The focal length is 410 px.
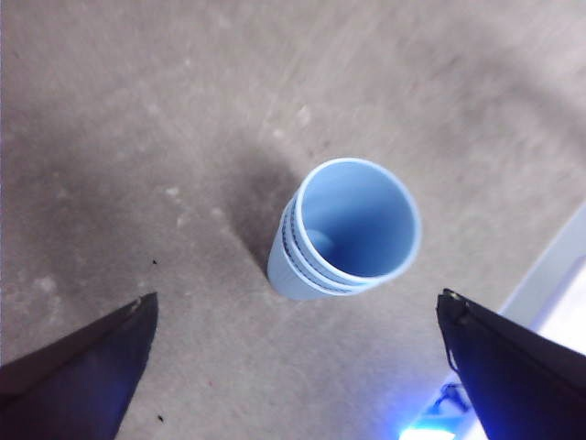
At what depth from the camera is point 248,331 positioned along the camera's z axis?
1.190 ft

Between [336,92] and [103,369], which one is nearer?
[103,369]

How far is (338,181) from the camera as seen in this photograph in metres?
0.295

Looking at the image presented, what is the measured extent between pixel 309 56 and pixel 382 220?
0.915ft

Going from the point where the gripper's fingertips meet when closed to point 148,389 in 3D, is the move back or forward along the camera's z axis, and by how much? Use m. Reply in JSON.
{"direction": "back", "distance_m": 0.045}

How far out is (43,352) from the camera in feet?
0.255

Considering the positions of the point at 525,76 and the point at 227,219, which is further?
the point at 525,76

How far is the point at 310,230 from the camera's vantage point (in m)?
0.371

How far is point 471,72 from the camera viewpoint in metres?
0.558

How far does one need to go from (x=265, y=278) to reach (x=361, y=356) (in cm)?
11.3

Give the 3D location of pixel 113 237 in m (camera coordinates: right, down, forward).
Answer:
(-0.161, 0.015, 0.359)

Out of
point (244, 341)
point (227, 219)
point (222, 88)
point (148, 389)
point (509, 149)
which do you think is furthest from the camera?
point (509, 149)

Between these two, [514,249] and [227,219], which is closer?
[227,219]

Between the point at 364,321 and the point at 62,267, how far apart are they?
0.266 metres

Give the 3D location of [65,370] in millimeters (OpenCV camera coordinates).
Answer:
(-41, 26, 73)

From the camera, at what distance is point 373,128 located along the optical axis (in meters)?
0.479

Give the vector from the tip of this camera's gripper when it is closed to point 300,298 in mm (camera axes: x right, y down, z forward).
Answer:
(0, 38, 240)

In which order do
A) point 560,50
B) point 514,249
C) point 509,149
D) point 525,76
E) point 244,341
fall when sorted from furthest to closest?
point 560,50
point 525,76
point 509,149
point 514,249
point 244,341

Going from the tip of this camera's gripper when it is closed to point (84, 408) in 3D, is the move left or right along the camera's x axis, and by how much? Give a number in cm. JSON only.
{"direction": "left", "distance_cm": 2.9}

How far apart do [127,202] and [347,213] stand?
198 mm

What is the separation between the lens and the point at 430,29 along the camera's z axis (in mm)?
569

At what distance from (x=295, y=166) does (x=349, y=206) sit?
0.132 m

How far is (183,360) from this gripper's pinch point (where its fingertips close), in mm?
43

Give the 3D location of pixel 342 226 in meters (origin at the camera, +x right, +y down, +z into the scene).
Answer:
(0.036, 0.005, 0.344)

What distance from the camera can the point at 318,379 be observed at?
0.364 metres

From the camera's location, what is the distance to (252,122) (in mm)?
439

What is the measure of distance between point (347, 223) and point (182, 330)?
6.43 inches
